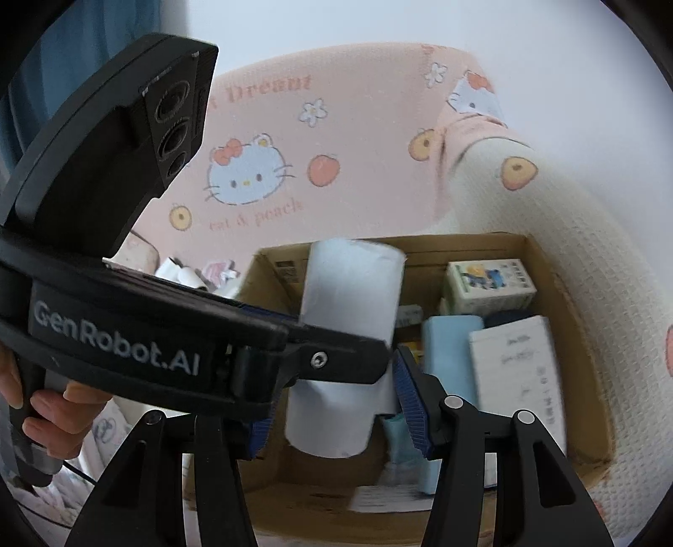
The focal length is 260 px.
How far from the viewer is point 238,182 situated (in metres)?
0.503

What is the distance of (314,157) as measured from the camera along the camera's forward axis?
1.564 ft

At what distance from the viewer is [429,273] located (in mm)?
255

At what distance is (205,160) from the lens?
469mm

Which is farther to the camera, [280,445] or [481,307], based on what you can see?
[280,445]

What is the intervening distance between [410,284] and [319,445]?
0.201m

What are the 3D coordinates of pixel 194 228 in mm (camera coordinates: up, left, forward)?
(136, 342, 548)

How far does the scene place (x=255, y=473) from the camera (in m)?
0.194

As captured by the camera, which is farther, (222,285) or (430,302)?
(222,285)

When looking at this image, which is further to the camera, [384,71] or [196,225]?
[196,225]

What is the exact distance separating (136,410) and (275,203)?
517 mm

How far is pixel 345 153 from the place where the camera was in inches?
18.40

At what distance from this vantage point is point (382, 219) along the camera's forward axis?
1.681 ft

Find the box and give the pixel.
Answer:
(585, 379)

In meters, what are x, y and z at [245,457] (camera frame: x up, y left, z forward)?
(-0.055, 0.029, 0.065)

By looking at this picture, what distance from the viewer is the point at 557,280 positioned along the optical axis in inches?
6.42

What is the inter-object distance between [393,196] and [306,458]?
0.475m

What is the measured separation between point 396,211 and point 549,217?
34.3 cm
